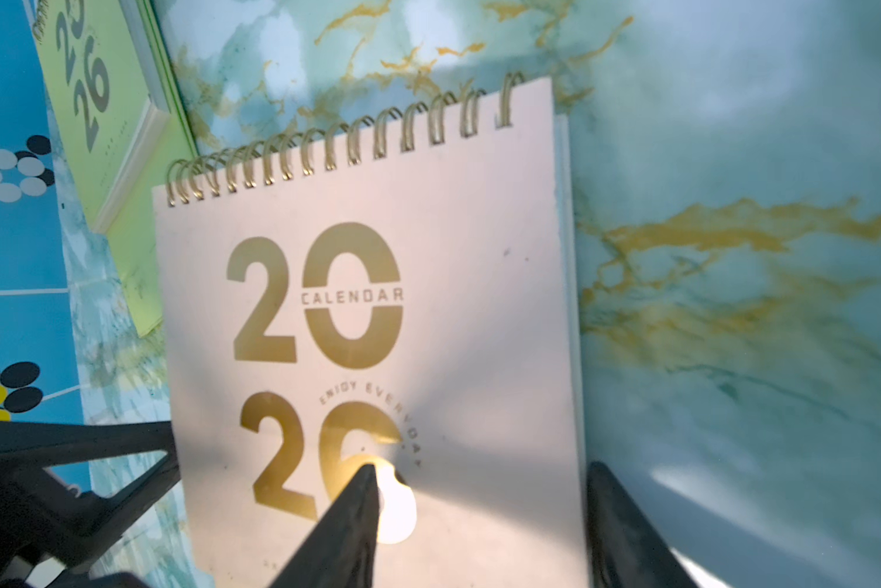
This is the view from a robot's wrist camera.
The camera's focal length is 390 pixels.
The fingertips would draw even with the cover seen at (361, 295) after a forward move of 2.8 centimeters.
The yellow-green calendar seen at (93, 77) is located 29.9 centimeters from the end effector's fingertips.
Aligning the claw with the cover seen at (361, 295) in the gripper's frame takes 3.0 centimeters to the left and 3.3 centimeters up.
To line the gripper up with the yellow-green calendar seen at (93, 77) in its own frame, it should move 22.2 centimeters to the left and 7.6 centimeters up.
